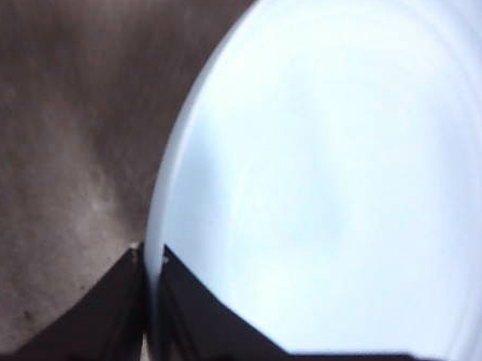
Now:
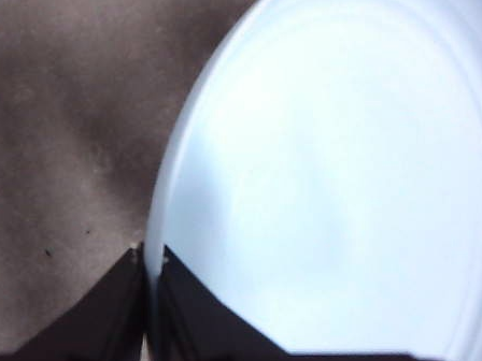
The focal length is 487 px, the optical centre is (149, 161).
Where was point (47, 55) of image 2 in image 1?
[37, 38]
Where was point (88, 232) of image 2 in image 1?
[83, 284]
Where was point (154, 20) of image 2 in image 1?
out of view
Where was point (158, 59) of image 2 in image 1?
[186, 52]
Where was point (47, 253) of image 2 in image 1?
[28, 310]
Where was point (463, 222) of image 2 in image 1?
out of view
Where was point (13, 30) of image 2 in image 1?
out of view
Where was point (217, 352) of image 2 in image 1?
on the gripper
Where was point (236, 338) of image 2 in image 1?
on the gripper
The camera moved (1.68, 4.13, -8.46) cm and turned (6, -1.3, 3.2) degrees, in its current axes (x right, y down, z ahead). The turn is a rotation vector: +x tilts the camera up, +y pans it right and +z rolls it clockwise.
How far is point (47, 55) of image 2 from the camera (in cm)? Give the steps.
In image 1: (37, 38)
Lens distortion: small
With the camera's turn undone = (37, 38) rotated by (-6, 1.3, -3.2) degrees = (46, 97)
Parallax in y = 97 − 55 = 42 px
Pixels from centre = 97 − 161 = -64 px
Depth = (focal length × move down − pixels from centre × move ahead) ÷ parallax = (487 × 4.13 − (-64) × (-8.46)) ÷ 42 = (2011.31 − 541.44) ÷ 42 = 1469.87 ÷ 42 = 35.0 cm
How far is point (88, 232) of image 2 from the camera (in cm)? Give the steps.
In image 1: (83, 284)
Lens distortion: small
With the camera's turn undone = (83, 284) rotated by (-6, 1.3, -3.2) degrees = (101, 343)
Parallax in y = 343 − 232 = 111 px
Pixels from centre = 343 − 161 = 182 px
Depth = (focal length × move down − pixels from centre × move ahead) ÷ parallax = (487 × 4.13 − 182 × (-8.46)) ÷ 111 = (2011.31 − (-1539.72)) ÷ 111 = 3551.03 ÷ 111 = 32.0 cm
